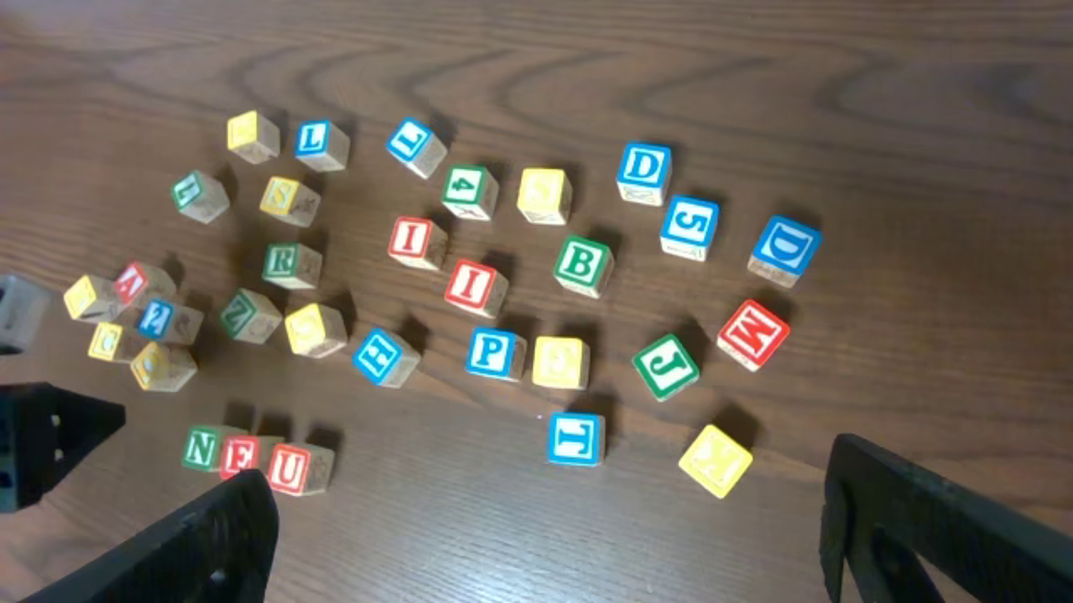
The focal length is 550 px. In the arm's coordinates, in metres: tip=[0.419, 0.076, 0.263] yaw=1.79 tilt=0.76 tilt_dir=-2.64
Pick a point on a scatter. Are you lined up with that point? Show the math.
Scatter: at (574, 439)
Spot straight below the gripper: (642, 475)
Gap right in the image ≈ -0.037 m
Gap up in the image ≈ 0.022 m
Image right, in the arm's axes = (cos(yaw), sin(yaw)) = (cos(1.79), sin(1.79)) = (-0.217, 0.976)
Image up, in the arm's axes = (-sin(yaw), cos(yaw)) = (-0.976, -0.217)
Move = gap right × image right + gap up × image up = -0.037 × (-0.217, 0.976) + 0.022 × (-0.976, -0.217) = (-0.013, -0.041) m
New position = tip + move = (0.419, 0.076) + (-0.013, -0.041) = (0.406, 0.035) m
Length of the move = √((-0.013)² + (-0.041)²) = 0.043 m
Lined up (within 0.02 m)? 0.043 ≥ 0.02, so no
